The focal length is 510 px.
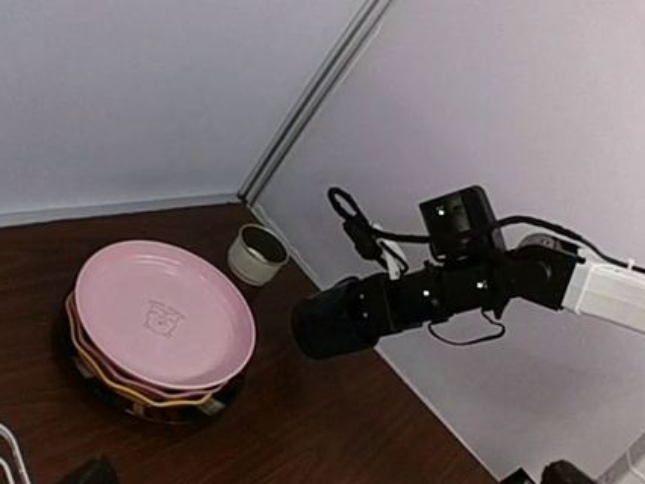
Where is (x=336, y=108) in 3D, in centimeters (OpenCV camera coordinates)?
(2.5, -23.1, 86.2)

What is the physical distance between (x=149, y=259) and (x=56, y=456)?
248 mm

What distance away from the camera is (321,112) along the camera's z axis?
878 millimetres

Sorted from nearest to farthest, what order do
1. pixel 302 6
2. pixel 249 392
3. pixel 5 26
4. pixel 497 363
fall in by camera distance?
pixel 5 26 < pixel 249 392 < pixel 302 6 < pixel 497 363

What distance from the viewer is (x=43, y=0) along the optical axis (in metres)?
0.413

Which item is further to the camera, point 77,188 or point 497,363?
point 497,363

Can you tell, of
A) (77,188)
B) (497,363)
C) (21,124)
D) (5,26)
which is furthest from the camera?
(497,363)

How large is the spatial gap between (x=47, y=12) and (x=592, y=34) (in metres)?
0.701

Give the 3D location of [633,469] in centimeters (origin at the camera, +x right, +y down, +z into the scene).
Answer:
(33.8, 24.9, 44.7)

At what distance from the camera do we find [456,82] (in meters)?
0.747

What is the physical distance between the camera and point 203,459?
0.483m

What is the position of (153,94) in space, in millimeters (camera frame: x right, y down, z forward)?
(-220, -191, 620)

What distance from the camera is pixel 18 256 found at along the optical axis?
525 mm

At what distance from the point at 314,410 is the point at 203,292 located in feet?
0.680

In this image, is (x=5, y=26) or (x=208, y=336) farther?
(x=208, y=336)

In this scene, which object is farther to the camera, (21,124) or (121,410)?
(21,124)

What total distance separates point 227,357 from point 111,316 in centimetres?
13.0

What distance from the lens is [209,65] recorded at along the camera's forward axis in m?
0.656

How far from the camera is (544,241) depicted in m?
0.467

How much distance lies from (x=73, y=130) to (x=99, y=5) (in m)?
0.165

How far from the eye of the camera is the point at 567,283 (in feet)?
1.454

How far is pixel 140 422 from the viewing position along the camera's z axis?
18.59 inches

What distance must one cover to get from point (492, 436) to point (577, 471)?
2.574 feet
